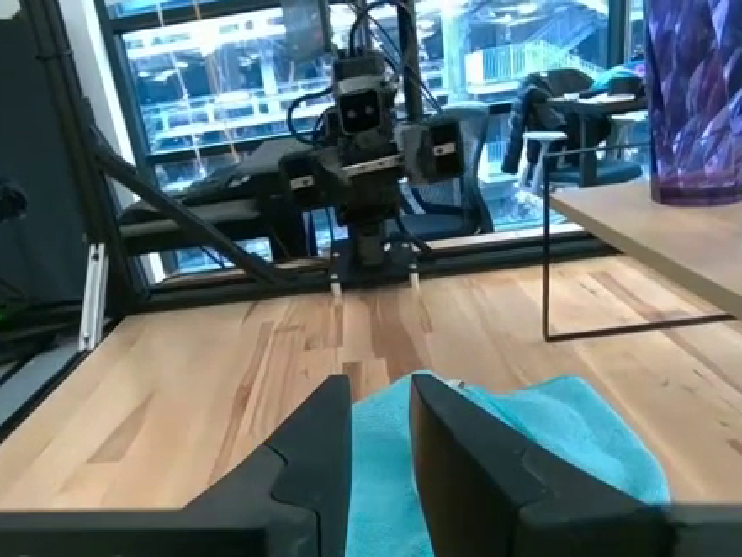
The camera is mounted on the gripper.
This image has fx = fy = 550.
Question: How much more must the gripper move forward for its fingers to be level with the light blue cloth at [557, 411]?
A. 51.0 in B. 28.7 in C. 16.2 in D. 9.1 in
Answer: D.

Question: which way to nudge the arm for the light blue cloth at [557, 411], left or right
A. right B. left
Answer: A.

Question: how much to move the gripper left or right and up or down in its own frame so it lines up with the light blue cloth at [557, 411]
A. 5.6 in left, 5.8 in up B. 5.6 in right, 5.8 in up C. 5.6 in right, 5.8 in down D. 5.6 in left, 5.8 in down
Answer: C.

